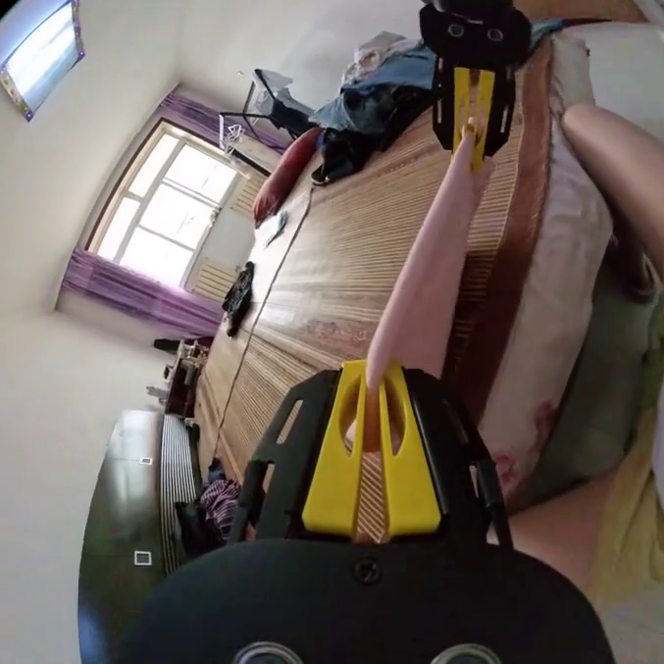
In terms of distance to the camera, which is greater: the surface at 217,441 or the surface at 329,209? the surface at 217,441
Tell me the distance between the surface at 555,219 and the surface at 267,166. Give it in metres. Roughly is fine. around 4.4 m
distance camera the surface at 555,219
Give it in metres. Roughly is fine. around 0.4 m
